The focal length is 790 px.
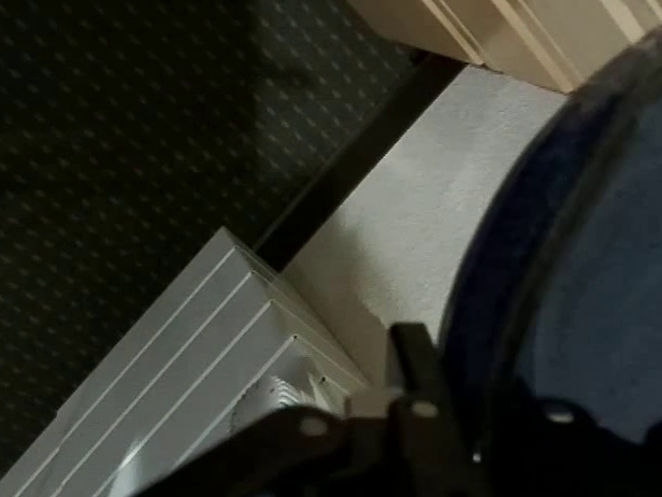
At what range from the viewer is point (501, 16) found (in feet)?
1.943

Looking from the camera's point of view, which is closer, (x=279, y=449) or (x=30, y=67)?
(x=279, y=449)

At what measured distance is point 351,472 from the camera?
0.118 meters

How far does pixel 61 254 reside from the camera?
107.3cm

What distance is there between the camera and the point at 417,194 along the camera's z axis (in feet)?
3.176

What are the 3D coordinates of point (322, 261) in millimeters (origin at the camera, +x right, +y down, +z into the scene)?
(-11, 18, 1024)

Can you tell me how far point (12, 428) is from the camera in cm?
113.6

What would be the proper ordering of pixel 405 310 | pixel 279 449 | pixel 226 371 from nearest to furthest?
pixel 279 449
pixel 226 371
pixel 405 310

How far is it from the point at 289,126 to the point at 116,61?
24.6 centimetres

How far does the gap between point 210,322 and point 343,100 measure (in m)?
0.432

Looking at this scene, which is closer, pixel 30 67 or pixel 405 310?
pixel 405 310

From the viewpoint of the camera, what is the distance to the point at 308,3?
3.489ft

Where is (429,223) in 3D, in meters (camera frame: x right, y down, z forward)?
(0.112, -0.028, 0.906)

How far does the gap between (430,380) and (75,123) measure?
38.18 inches

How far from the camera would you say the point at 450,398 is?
13.5cm

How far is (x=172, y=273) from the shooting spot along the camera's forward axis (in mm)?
1132

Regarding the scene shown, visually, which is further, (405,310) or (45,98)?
(45,98)

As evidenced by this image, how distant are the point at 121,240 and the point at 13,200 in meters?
0.150

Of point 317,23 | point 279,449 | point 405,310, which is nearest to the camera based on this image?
point 279,449

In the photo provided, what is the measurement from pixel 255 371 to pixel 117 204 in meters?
0.467

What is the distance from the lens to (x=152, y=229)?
1101 mm

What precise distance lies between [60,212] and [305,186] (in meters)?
0.342

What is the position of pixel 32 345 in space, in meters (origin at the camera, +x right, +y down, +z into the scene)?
(-0.423, 0.138, 1.103)
